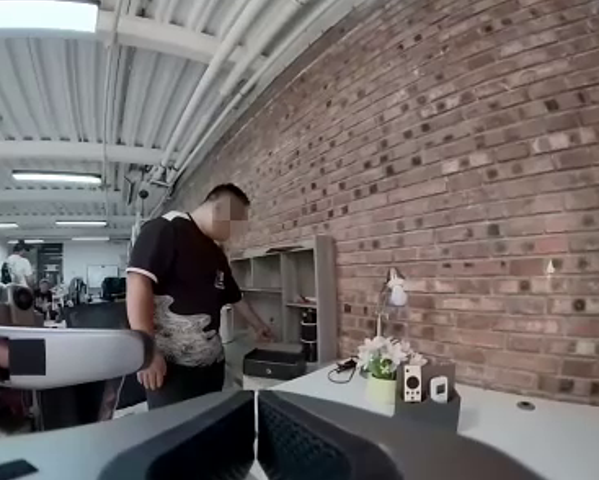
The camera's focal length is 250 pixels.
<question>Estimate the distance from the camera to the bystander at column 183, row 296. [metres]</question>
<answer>0.77 m</answer>
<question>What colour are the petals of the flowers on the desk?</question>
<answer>White</answer>
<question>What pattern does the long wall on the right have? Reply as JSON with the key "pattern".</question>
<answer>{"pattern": "brick"}</answer>
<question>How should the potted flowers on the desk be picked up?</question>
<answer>Gently, by the pot</answer>
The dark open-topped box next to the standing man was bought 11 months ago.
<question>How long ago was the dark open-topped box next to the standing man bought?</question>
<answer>11 months ago</answer>
